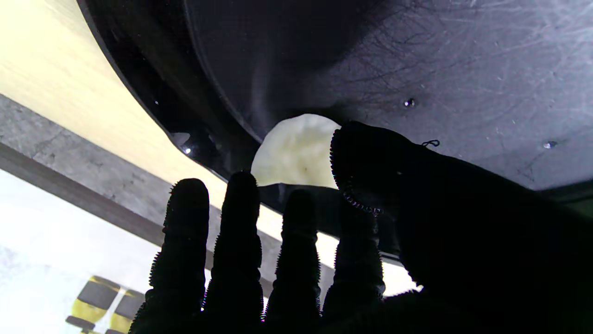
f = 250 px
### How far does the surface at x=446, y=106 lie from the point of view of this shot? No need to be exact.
About 10 cm.

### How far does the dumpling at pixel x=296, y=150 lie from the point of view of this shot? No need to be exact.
About 13 cm.

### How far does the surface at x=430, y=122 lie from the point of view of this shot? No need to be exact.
About 11 cm.

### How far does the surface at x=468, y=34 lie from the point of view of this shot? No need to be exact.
About 7 cm.

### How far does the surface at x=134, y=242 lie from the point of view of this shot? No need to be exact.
About 31 cm.

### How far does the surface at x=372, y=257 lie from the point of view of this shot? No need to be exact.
About 12 cm.

